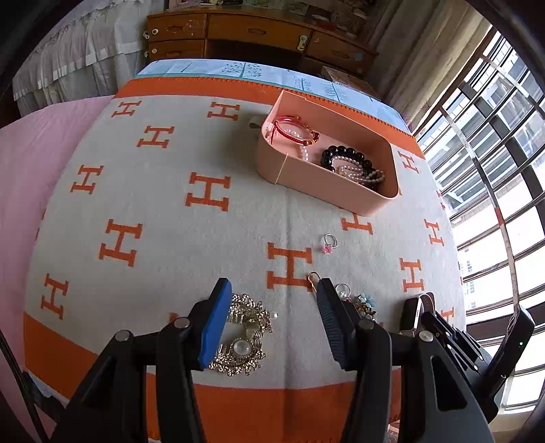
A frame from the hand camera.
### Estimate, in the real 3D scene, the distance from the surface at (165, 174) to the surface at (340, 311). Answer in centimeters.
21.9 cm

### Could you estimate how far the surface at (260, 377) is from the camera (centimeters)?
15.1 cm

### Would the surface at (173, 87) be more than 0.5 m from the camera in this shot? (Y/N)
N

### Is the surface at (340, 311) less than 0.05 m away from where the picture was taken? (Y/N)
N

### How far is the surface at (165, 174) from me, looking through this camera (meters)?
0.209 m

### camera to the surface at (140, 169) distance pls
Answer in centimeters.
20.4 cm

